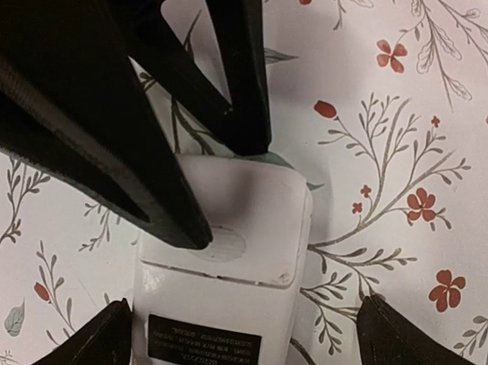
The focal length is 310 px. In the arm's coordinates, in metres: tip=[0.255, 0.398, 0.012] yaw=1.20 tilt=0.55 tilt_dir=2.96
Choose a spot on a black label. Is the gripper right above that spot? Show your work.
Black label: at (184, 343)
Spot straight below the gripper: (244, 318)
Gap right in the image: about -0.018 m
Gap up in the image: about -0.006 m
Image right, in the arm's axes = (cos(yaw), sin(yaw)) = (cos(1.20), sin(1.20)) = (0.362, 0.932)
Image up, in the arm's axes = (-sin(yaw), cos(yaw)) = (-0.932, 0.362)
Move = gap right * image right + gap up * image up = -0.018 * (0.362, 0.932) + (-0.006) * (-0.932, 0.362) = (-0.001, -0.019) m
Target = tip + move = (0.255, 0.398) + (-0.001, -0.019) = (0.254, 0.379) m
Length of the move = sqrt((-0.001)^2 + (-0.019)^2) = 0.019 m
Lined up (within 0.02 m)? 0.019 < 0.02, so yes
